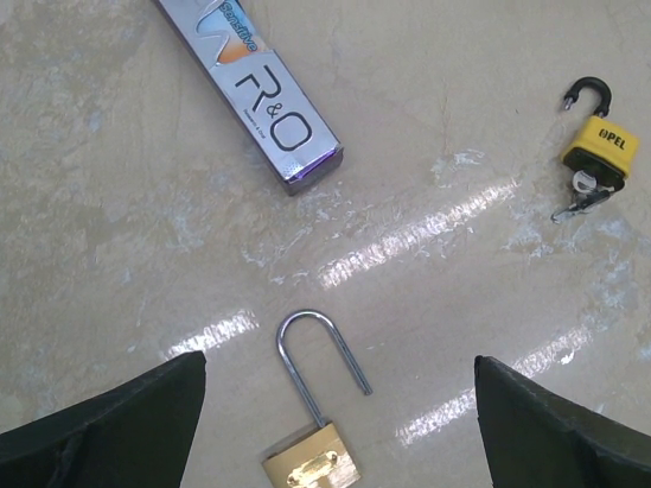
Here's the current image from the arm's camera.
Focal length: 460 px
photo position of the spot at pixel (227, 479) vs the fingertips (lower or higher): lower
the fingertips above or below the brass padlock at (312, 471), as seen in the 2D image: above
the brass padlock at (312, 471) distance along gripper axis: 0.037 m
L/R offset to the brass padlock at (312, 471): 0.027 m left
